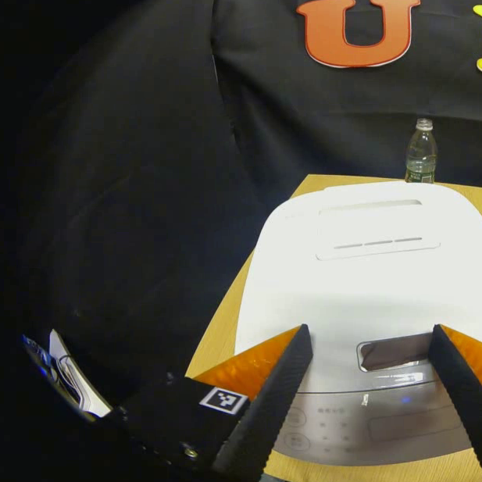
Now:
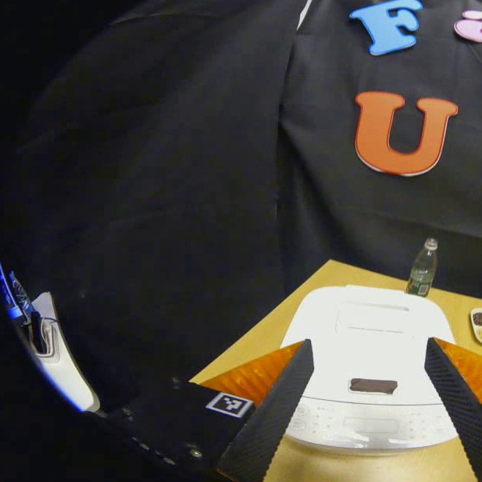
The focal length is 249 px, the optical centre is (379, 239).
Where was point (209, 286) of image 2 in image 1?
[188, 247]
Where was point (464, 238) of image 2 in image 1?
[459, 122]
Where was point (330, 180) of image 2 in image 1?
[286, 91]
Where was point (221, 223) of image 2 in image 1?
[177, 174]
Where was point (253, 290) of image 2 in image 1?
[237, 236]
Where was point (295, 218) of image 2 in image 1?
[259, 144]
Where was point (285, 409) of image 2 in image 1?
on the gripper
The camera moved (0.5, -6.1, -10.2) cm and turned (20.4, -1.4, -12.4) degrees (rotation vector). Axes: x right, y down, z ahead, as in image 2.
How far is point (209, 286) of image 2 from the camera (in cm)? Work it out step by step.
Same point in image 1: (188, 247)
Lens distortion: too large to triangulate
Depth by eye ≈ 59.9 cm
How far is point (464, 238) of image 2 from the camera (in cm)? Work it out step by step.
Same point in image 1: (459, 122)
Lens distortion: too large to triangulate
Depth by eye ≈ 69.7 cm
